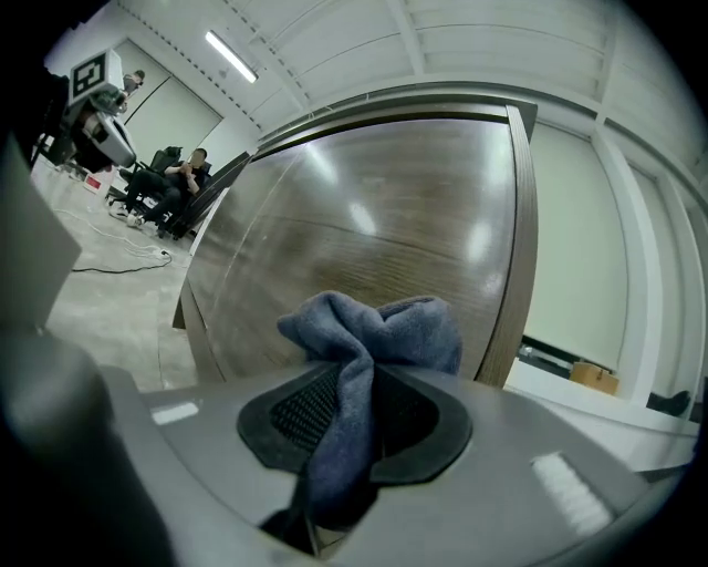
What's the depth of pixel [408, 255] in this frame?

about 12 cm

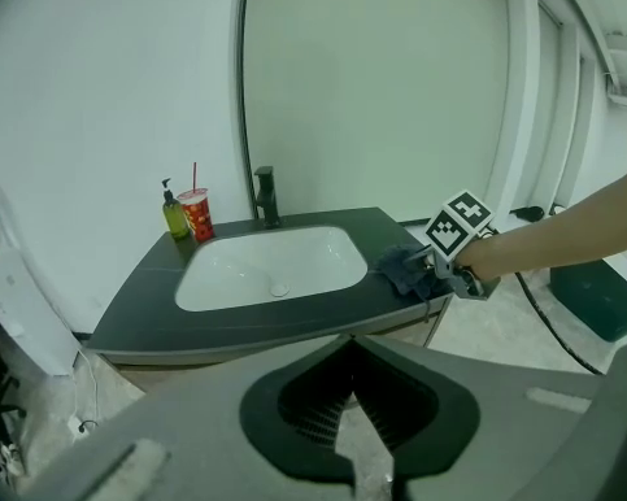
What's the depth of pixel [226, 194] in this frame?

about 71 cm

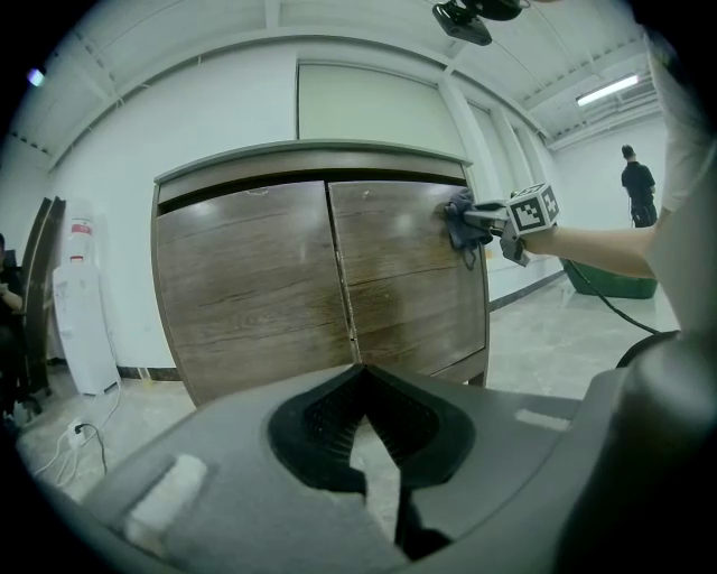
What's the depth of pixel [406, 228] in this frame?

about 33 cm

